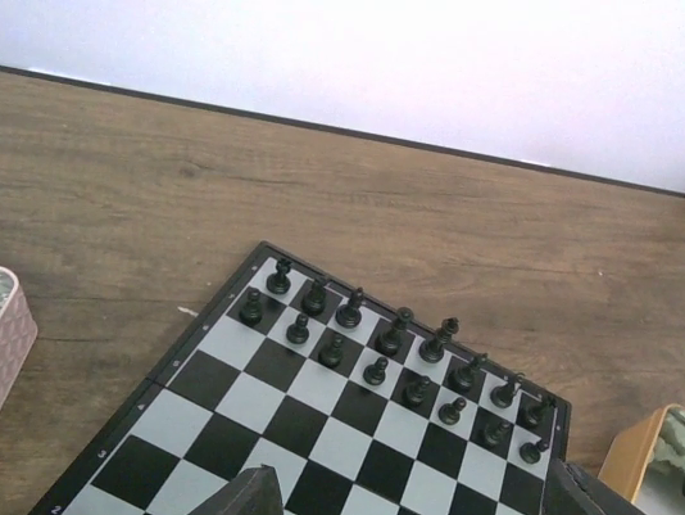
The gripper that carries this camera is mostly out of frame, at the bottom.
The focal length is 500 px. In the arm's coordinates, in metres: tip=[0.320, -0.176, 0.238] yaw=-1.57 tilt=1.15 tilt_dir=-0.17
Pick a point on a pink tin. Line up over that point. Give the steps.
Pink tin: at (16, 330)
Spot straight below the gripper: below the picture
Error right in the picture ≈ -0.159 m
Error up in the picture ≈ 0.132 m
Picture right, in the arm's axes = (cos(yaw), sin(yaw)) = (cos(-1.57), sin(-1.57)) = (0.001, -1.000)
Picture up, in the arm's axes = (-sin(yaw), cos(yaw)) = (1.000, 0.001)
Move = error right × picture right + error up × picture up = -0.159 × (0.001, -1.000) + 0.132 × (1.000, 0.001) = (0.132, 0.159) m
Target = tip + move = (0.320, -0.176) + (0.132, 0.159) = (0.452, -0.017) m
Length of the move = √(0.132² + 0.159²) = 0.207 m
Lined up already (within 0.02 m)? 0.207 ≥ 0.02, so no
